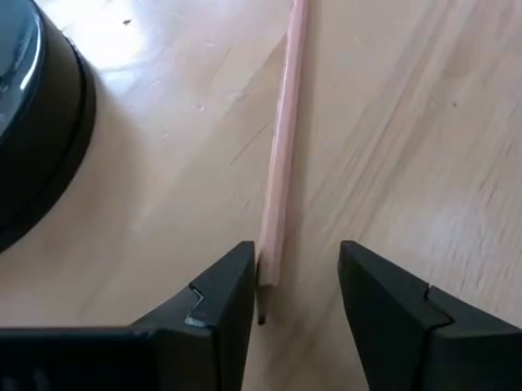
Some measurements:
Q: Determine the lateral and vertical displacement of the end effector required to align it with the pencil seen at [271, 243] in the gripper's frame. A rough figure will do. Tell me briefly.
A: Just 1 cm to the left and 1 cm up.
Q: What's the range from the camera to the pencil seen at [271, 243]? A rough figure will do. Answer in a sentence.
A: It's roughly 10 cm from the lens.
